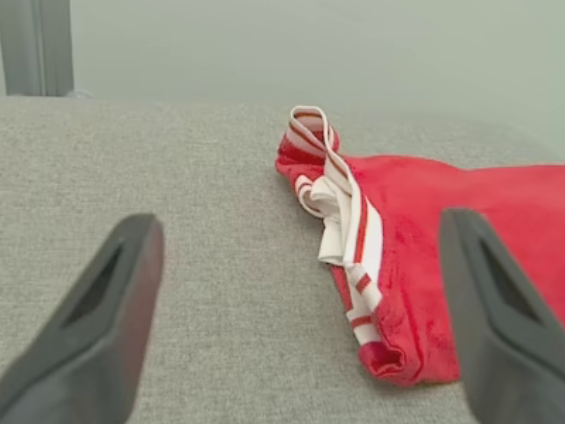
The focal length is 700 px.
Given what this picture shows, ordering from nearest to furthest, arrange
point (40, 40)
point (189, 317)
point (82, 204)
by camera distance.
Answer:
1. point (189, 317)
2. point (82, 204)
3. point (40, 40)

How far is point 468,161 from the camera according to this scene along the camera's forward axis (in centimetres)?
46.9

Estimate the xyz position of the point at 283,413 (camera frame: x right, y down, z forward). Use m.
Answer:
(0.000, 0.074, 0.262)

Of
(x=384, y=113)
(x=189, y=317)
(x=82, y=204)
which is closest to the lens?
(x=189, y=317)

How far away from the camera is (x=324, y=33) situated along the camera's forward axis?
773mm

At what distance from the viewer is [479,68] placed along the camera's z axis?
812 millimetres

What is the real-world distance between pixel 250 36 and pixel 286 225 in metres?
0.454

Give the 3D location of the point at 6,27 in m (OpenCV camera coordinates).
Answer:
(-0.295, -0.196, 0.730)

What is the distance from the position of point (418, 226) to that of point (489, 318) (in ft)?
0.777

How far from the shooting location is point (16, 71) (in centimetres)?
75.6

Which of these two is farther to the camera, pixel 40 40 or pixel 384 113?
pixel 40 40

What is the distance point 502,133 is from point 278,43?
0.320 meters

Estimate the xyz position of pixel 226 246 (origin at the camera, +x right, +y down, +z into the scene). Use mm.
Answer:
(-27, 17, 339)

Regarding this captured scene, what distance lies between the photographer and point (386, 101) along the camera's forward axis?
825 millimetres

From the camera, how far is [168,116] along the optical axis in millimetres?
468

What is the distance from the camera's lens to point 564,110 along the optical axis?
33.48 inches

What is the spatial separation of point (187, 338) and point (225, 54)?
54.1cm

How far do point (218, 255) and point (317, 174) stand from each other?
7.4 cm

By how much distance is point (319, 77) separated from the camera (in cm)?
80.1

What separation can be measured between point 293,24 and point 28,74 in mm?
297

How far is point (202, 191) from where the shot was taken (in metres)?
0.380

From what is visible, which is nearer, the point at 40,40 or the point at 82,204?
the point at 82,204

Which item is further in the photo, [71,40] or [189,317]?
[71,40]
